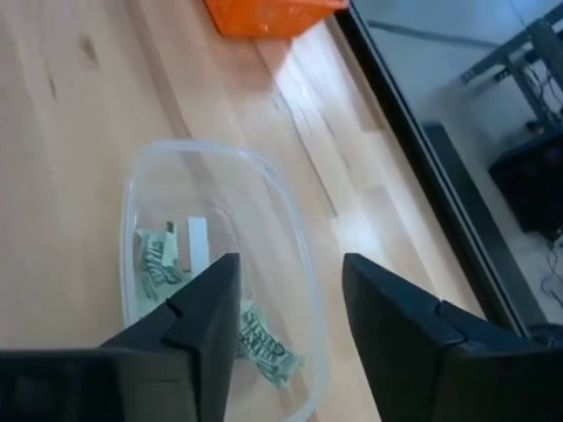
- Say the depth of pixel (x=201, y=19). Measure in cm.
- 30.5 centimetres.
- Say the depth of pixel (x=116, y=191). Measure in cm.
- 21.4 centimetres.
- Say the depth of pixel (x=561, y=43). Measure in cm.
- 228.4 centimetres.
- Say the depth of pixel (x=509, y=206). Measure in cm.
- 233.5 centimetres.
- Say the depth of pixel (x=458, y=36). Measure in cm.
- 295.7 centimetres.
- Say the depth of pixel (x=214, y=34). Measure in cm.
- 30.7 centimetres.
